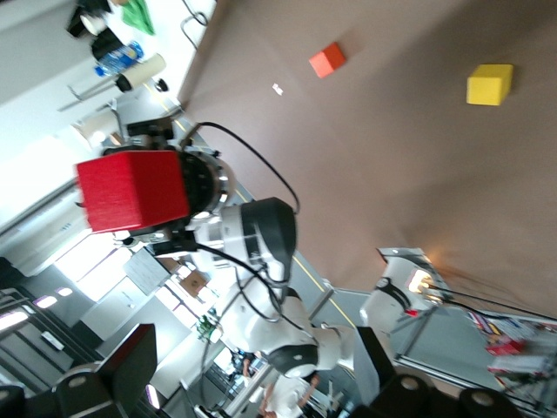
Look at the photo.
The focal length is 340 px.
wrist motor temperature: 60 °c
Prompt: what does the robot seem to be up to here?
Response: it looks like a robot arm is picking up and moving colored blocks around a table.

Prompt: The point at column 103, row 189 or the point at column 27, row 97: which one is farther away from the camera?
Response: point at column 27, row 97

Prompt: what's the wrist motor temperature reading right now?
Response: 60 °c

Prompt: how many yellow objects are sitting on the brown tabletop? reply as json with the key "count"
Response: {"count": 1}

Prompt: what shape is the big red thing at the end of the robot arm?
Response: a cube, like a box

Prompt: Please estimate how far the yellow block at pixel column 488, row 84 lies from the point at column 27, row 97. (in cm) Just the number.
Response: 281.1

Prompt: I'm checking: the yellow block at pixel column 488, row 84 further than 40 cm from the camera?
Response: Yes

